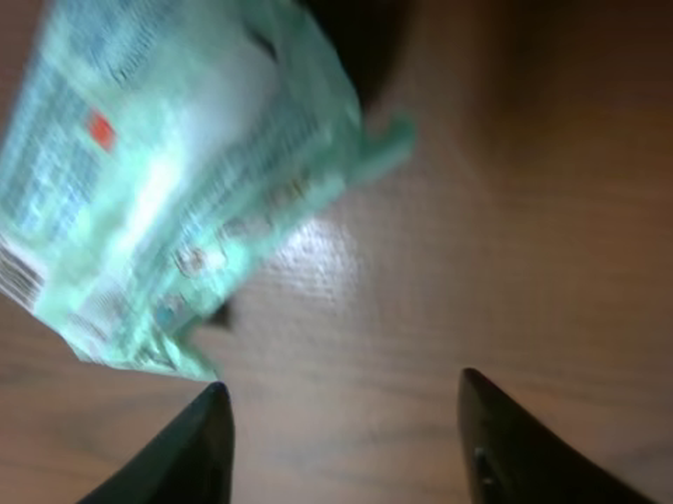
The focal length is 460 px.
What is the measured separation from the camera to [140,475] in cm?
6.2

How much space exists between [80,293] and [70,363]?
0.255 feet

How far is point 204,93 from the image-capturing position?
7.9 cm

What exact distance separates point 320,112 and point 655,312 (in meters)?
0.134

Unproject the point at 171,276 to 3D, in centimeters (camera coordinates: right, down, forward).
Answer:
(-3.9, 0.6, 10.6)

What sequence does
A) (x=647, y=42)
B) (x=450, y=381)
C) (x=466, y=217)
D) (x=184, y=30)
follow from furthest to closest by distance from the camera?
(x=450, y=381)
(x=466, y=217)
(x=647, y=42)
(x=184, y=30)

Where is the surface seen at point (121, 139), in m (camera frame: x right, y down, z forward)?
(-0.042, -0.022, 0.087)

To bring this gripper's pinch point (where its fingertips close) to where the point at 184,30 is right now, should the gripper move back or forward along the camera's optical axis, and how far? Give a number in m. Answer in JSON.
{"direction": "back", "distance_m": 0.018}

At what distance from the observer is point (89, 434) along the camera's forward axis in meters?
0.196

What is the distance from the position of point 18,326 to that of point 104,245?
8.8 cm

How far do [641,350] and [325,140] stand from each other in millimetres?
143

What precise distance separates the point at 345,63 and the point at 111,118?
0.053m

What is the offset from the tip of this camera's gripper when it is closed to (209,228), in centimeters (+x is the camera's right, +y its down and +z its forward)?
(-2.6, -3.9, 0.1)

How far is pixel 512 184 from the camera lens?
0.405 feet

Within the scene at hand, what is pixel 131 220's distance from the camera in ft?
0.316

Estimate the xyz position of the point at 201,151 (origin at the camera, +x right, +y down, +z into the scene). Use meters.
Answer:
(-0.025, -0.019, 0.084)

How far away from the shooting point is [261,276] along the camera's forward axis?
0.472ft

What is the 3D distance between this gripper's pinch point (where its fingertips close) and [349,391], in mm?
82

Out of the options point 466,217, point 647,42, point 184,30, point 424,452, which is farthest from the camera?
point 424,452

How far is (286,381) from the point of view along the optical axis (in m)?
0.172

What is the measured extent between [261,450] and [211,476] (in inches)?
4.96

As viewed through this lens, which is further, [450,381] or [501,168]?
[450,381]

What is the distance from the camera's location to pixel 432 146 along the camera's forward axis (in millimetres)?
118

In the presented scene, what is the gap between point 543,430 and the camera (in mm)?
69

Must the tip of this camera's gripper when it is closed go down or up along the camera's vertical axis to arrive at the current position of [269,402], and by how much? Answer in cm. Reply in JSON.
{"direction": "down", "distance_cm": 2.5}

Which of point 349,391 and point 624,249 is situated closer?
point 624,249

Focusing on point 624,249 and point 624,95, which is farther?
point 624,249
